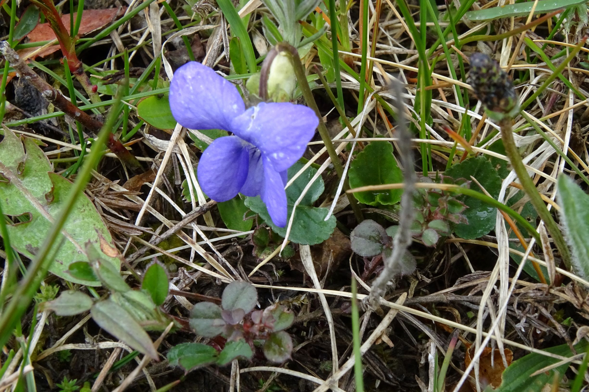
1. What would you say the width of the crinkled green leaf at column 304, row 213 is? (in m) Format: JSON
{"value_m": 0.011}
